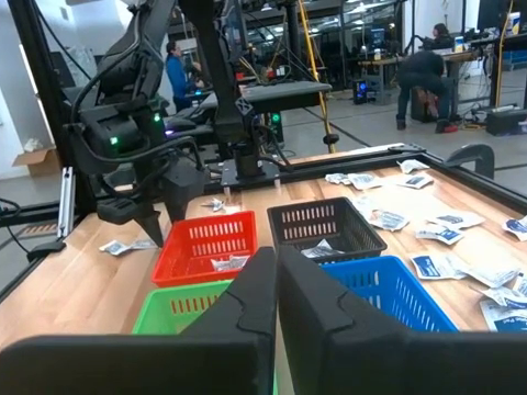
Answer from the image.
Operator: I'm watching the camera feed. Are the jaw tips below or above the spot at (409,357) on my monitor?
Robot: Above
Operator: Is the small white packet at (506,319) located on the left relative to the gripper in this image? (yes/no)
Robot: No
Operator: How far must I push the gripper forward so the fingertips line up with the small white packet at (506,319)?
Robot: About 0.159 meters
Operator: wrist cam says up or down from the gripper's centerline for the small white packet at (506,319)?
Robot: Down
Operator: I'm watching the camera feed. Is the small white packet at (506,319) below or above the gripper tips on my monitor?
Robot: Below
